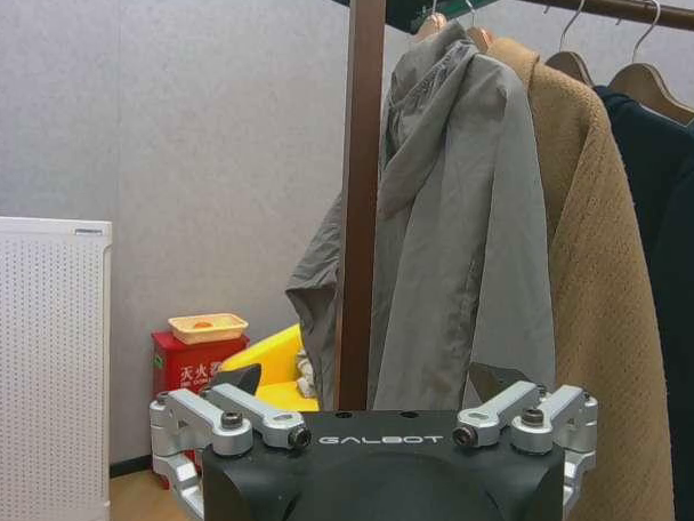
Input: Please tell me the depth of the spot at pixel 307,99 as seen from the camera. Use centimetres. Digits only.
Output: 190.6
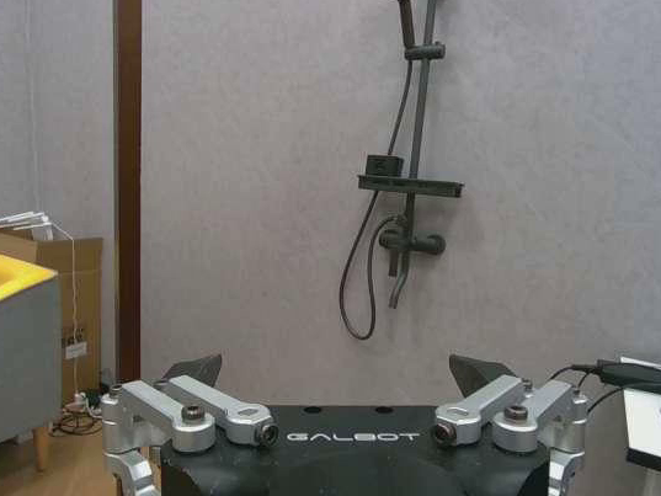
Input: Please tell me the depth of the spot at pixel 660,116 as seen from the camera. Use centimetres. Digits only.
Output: 93.1
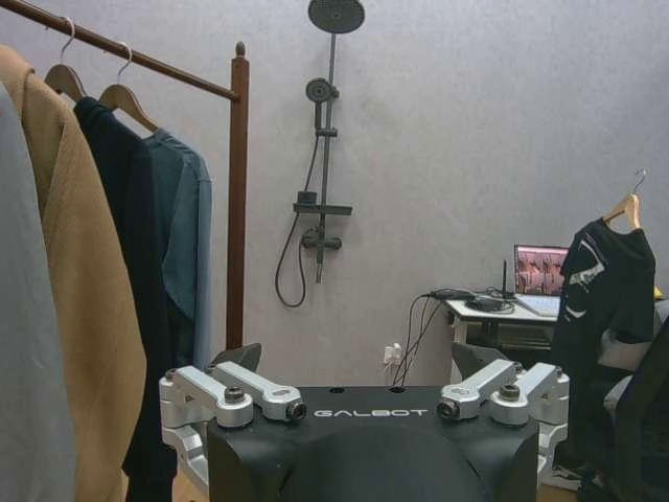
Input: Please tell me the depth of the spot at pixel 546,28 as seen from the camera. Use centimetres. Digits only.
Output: 171.6
